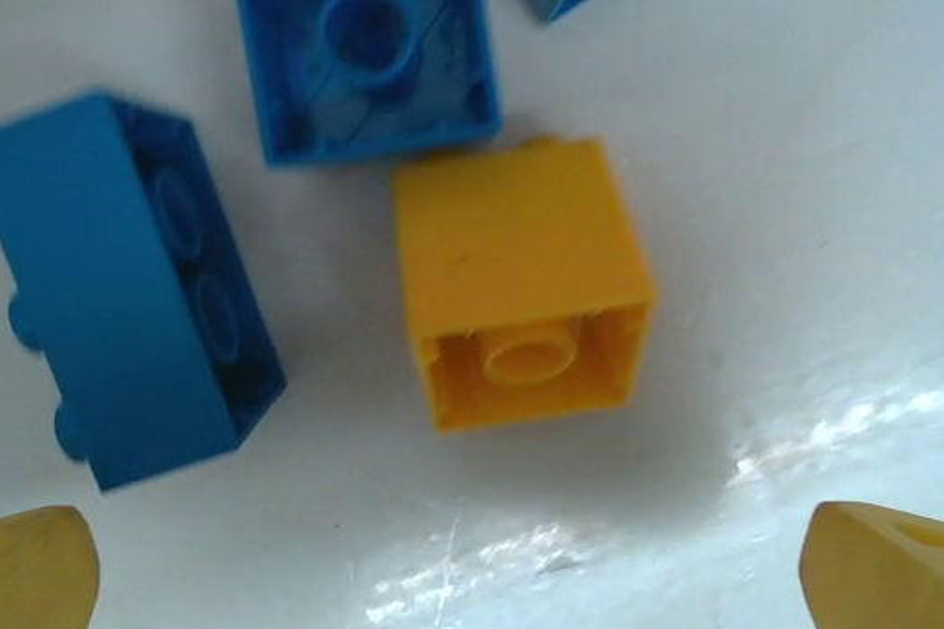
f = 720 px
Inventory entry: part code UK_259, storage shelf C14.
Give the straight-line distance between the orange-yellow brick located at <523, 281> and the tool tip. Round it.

4 cm

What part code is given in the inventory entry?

The part code is UK_259.

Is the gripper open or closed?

Open, with fingers apart

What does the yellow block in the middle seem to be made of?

It seems to be made of hard, molded plastic.

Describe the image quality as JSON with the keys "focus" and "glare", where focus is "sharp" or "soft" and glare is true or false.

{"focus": "soft", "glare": true}

